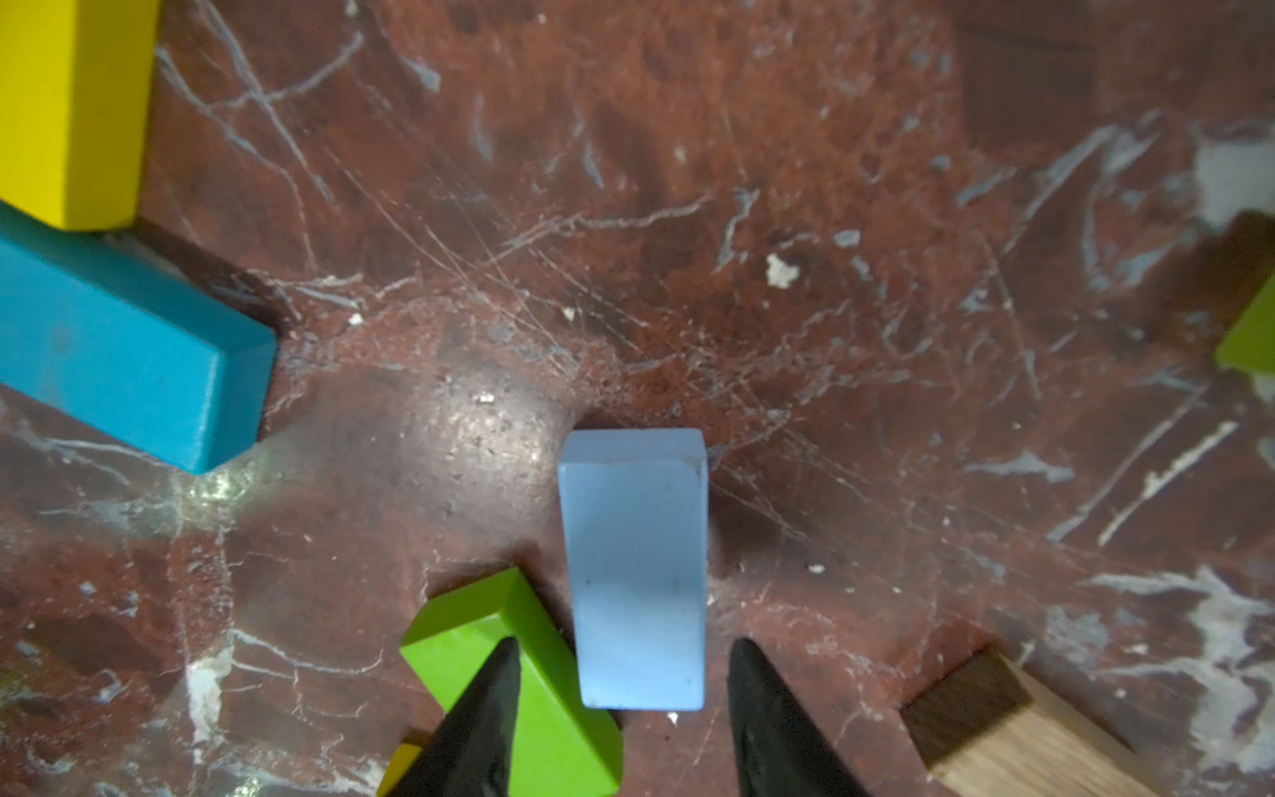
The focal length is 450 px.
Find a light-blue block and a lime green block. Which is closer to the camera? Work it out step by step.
Light-blue block: at (631, 474), depth ≈ 8.5 cm
Lime green block: at (568, 745), depth ≈ 11.1 cm
Compare the depths: 8.5 < 11.1
Closer: light-blue block
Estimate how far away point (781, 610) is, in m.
0.111
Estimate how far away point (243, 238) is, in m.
0.090
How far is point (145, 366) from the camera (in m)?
0.085
